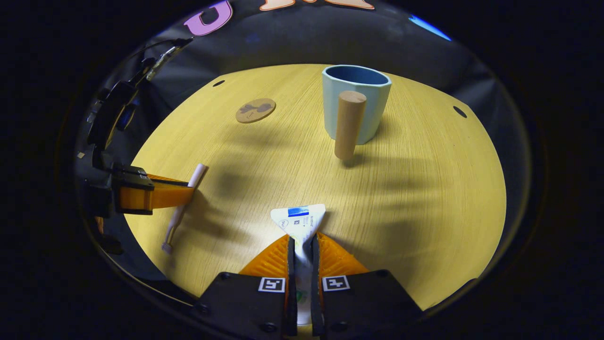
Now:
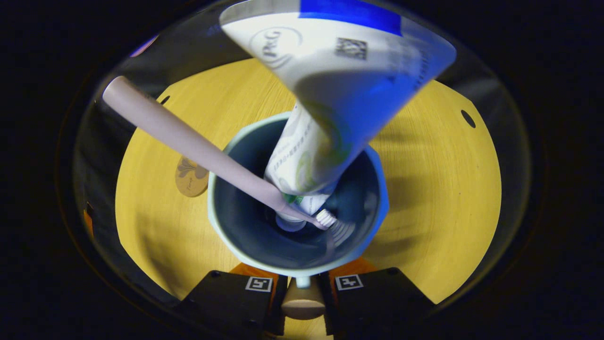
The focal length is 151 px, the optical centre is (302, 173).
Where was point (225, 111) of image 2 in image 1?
[283, 86]
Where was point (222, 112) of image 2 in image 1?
[281, 86]
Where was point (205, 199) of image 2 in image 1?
[263, 122]
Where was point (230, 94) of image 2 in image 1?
[286, 79]
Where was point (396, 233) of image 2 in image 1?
[407, 148]
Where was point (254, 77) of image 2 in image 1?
[302, 73]
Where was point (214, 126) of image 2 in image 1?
[276, 92]
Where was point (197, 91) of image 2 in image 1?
[255, 77]
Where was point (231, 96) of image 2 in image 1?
[287, 80]
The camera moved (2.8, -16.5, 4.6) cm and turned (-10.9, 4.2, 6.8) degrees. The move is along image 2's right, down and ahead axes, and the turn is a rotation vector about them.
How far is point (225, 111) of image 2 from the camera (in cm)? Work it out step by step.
Same point in image 1: (283, 86)
Lens distortion: too large to triangulate
Depth ≈ 19.9 cm
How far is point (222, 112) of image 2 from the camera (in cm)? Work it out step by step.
Same point in image 1: (281, 86)
Lens distortion: too large to triangulate
Depth ≈ 19.9 cm
